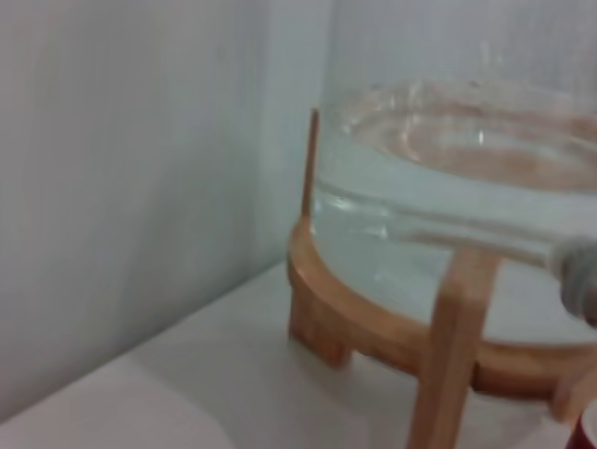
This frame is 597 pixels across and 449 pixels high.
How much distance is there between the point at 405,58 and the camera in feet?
0.876

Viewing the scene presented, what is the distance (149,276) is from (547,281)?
218mm

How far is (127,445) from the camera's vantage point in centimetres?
30.2

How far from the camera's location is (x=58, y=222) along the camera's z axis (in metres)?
0.299

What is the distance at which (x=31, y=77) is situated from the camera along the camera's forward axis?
0.260m

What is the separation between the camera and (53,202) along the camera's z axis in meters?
0.292

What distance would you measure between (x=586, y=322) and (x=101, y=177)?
0.696 ft

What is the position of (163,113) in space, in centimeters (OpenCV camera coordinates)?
(-6.6, -5.4, 32.5)

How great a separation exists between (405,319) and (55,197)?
0.162 m

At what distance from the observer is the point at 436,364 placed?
190mm

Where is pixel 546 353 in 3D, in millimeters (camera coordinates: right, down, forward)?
(81, 42, 222)

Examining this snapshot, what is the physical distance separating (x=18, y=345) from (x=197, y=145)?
13.3 centimetres

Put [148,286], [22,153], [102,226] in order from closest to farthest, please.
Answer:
1. [22,153]
2. [102,226]
3. [148,286]

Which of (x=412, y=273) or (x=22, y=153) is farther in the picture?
(x=22, y=153)

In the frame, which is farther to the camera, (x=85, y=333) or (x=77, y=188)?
(x=85, y=333)

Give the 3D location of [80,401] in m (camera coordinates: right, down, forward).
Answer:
(-0.106, 0.086, 0.323)

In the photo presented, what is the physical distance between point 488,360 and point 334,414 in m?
0.133

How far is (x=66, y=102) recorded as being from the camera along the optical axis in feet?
0.910

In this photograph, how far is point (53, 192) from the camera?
29.0 cm

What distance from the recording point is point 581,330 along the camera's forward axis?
0.226 m

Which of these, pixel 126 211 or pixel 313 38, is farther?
pixel 313 38

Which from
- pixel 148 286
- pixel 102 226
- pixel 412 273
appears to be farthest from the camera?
pixel 148 286

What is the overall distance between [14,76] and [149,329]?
0.570 feet
